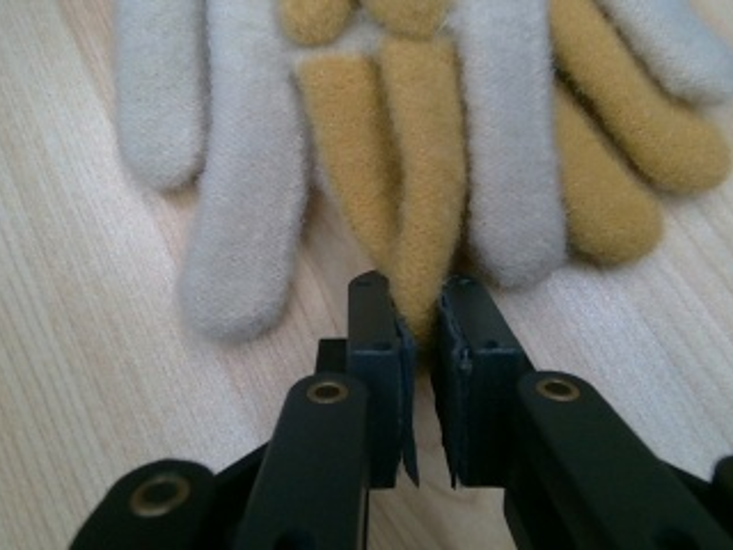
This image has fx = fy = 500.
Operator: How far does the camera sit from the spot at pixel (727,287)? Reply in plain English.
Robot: The spot at pixel (727,287) lies at roughly 4.5 inches from the camera.
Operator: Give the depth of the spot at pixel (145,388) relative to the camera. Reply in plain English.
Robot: The distance from the camera to the spot at pixel (145,388) is 4.4 inches.
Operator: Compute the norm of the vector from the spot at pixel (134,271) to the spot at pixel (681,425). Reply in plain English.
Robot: Going straight from the spot at pixel (134,271) to the spot at pixel (681,425) covers 5.1 inches.
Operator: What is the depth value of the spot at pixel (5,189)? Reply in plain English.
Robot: In camera coordinates, the spot at pixel (5,189) has a depth of 4.8 inches.
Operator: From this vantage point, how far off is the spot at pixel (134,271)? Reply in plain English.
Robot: Measured from the camera, the spot at pixel (134,271) is 4.6 inches away.
